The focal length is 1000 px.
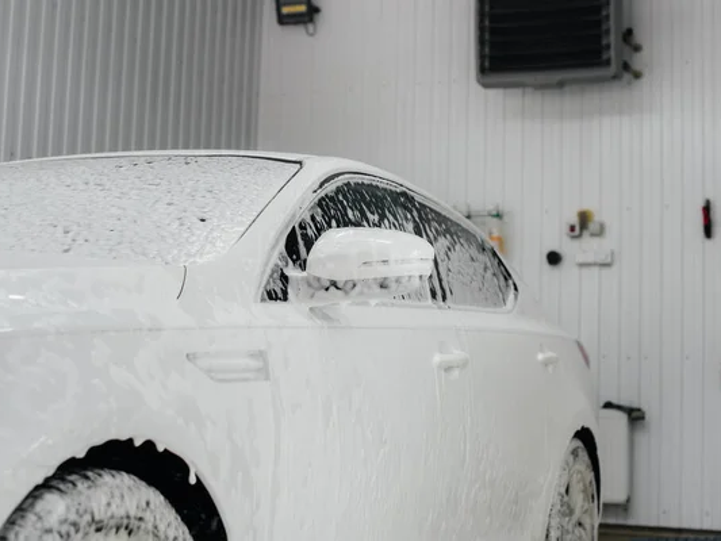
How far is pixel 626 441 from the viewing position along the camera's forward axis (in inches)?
216

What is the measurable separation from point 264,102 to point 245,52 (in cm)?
35

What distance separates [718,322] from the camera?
563 cm

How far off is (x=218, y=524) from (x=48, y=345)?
38cm

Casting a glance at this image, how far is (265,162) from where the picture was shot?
7.15 ft

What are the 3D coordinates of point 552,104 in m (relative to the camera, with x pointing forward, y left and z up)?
(6.10, -1.17, 1.01)

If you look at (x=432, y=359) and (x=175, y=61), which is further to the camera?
(x=175, y=61)

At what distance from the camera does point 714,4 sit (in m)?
5.88

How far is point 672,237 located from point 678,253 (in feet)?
0.32

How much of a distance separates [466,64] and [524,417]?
13.4ft

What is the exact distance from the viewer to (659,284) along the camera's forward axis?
227 inches

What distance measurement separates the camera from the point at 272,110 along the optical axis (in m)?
6.70

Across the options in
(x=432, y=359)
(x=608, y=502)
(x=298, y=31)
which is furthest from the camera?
(x=298, y=31)

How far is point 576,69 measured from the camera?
5.66m

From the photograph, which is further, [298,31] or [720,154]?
[298,31]

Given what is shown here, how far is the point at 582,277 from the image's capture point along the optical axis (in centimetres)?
591

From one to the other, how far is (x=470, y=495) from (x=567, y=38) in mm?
3980

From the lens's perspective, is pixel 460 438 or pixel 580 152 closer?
pixel 460 438

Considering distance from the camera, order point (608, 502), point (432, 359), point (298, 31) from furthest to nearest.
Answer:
1. point (298, 31)
2. point (608, 502)
3. point (432, 359)

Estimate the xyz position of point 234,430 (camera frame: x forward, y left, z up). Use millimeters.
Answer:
(1442, 181, -231)

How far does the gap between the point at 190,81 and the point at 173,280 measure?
15.5ft

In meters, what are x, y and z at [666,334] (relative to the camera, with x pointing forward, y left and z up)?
(5.71, -1.74, -0.37)

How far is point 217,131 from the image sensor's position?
246 inches
